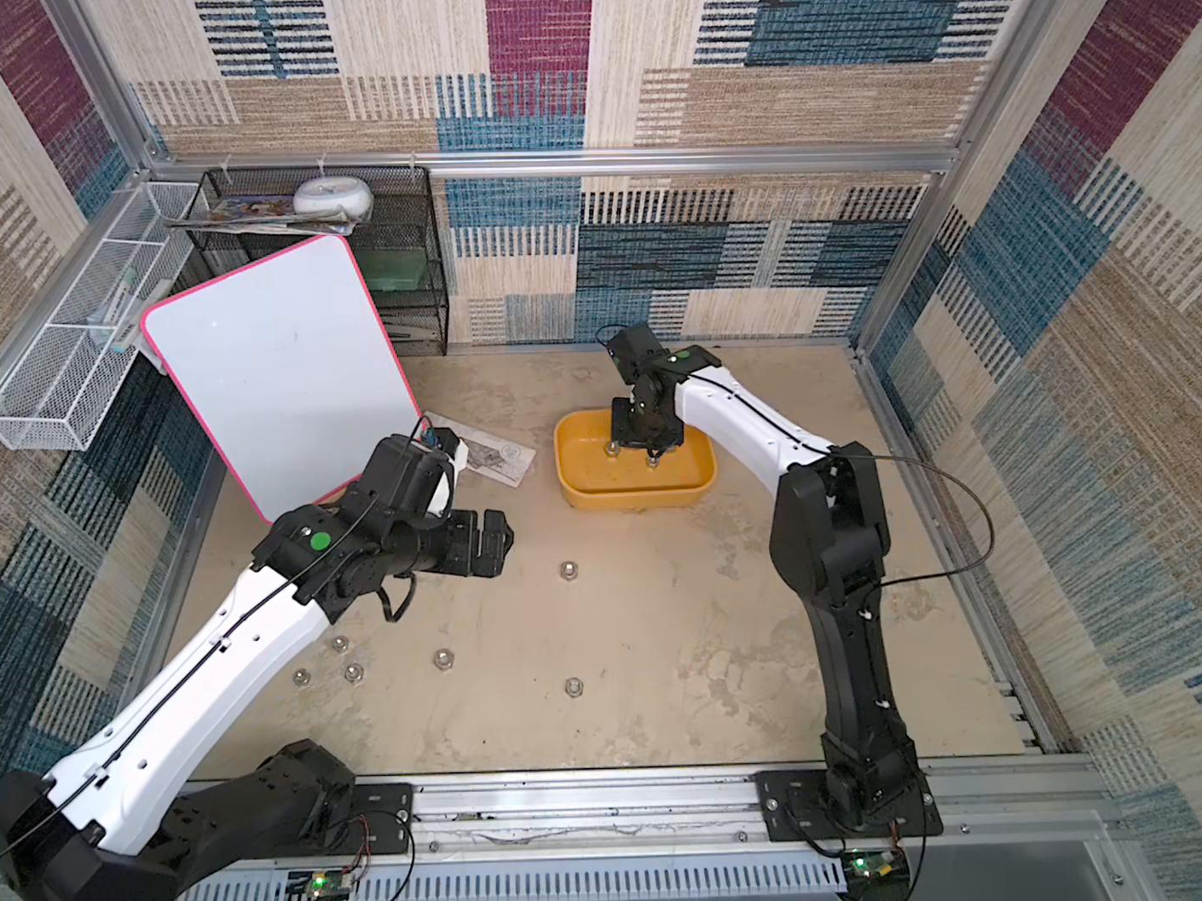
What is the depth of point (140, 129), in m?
0.903
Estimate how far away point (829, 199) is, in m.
1.041
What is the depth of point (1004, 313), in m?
0.902
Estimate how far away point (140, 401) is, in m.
0.944
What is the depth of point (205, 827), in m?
0.498
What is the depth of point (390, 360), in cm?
96.4
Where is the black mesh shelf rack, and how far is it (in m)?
(239, 224), 0.807 m
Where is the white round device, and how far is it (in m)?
(314, 194), 0.915 m
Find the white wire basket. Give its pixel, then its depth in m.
(52, 396), 0.714 m
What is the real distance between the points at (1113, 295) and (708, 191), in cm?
52.7
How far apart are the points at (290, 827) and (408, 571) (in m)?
0.265
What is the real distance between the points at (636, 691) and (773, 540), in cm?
34.6
